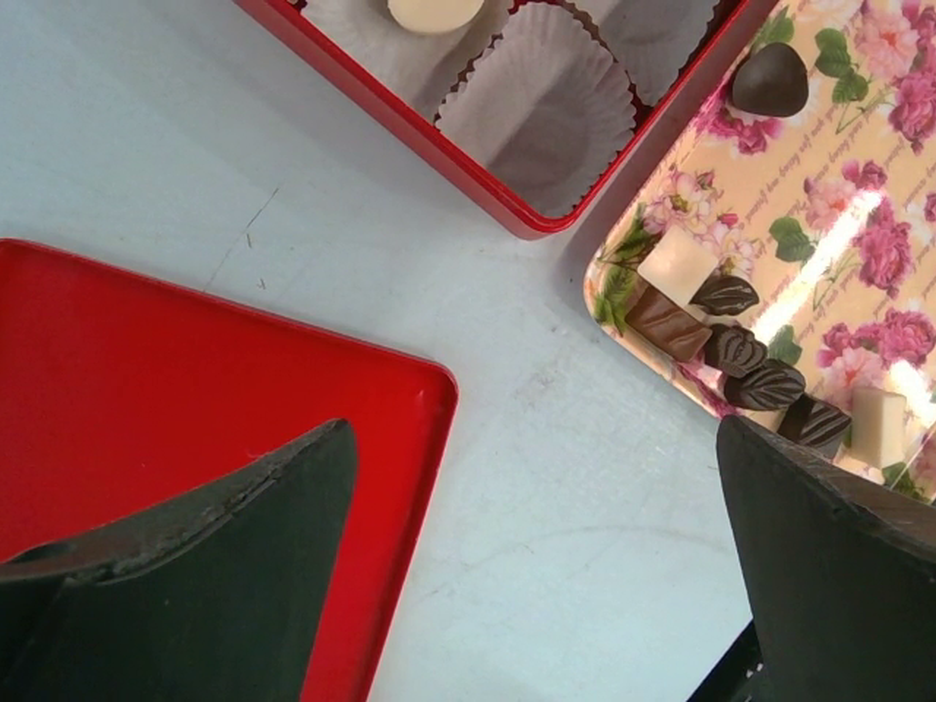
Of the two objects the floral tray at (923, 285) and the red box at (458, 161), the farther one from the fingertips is the floral tray.
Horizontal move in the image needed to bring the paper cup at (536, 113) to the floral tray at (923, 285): right.
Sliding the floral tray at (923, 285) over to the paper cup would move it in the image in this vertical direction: up.
